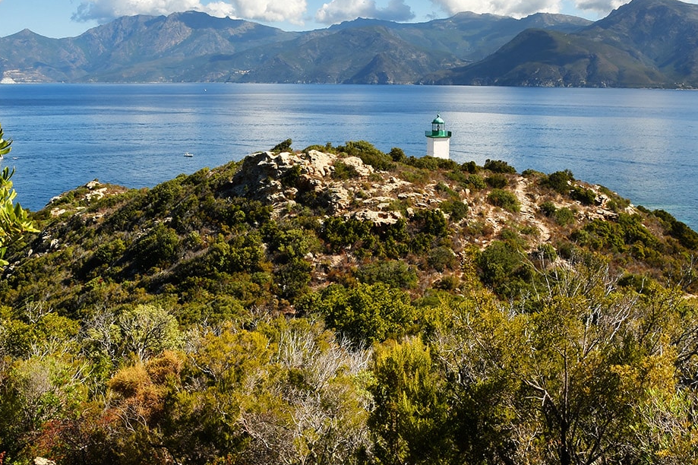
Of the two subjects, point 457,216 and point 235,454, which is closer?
point 235,454

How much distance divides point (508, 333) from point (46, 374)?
10741mm

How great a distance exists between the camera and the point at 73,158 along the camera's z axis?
73550mm

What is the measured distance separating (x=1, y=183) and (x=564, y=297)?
5791mm

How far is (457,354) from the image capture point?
23.2 feet

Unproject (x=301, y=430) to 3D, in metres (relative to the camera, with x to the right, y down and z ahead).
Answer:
(-0.69, 3.03, 8.70)

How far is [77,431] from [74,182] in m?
53.4

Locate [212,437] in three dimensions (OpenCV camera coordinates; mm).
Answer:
(-2193, 3320, 9341)

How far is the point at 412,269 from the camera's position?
24.9 metres

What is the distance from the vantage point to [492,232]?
92.8ft

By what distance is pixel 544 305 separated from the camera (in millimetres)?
6179

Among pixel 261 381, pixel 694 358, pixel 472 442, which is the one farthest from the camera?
pixel 261 381

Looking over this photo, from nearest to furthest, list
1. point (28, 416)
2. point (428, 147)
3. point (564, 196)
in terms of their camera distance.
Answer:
point (28, 416), point (564, 196), point (428, 147)

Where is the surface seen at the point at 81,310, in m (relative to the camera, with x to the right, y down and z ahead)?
(-11.10, 3.19, 23.99)

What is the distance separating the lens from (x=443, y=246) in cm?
2650

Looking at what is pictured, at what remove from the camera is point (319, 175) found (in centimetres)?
2927

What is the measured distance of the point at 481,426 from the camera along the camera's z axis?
6235mm

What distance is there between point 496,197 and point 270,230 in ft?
43.9

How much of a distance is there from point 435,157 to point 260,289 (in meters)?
19.4

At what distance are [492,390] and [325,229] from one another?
20.8 m

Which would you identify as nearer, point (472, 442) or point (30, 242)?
point (472, 442)

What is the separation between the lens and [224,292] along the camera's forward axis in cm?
2318

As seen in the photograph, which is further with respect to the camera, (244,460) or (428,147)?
(428,147)
